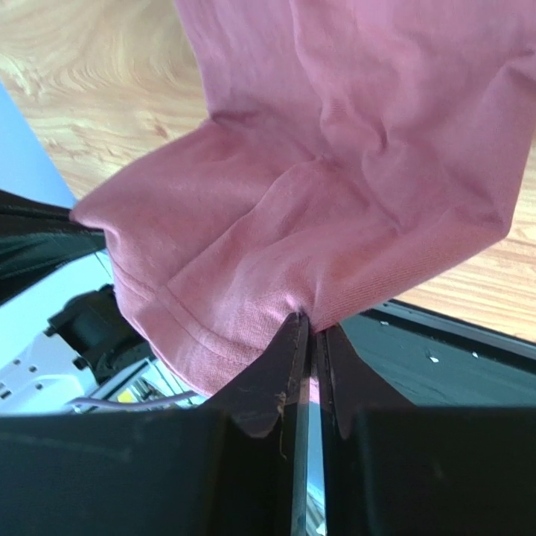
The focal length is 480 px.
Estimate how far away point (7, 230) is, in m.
0.21
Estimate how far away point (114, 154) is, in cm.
49.9
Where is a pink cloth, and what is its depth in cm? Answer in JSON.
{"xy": [333, 190], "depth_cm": 23.0}
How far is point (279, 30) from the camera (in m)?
0.24
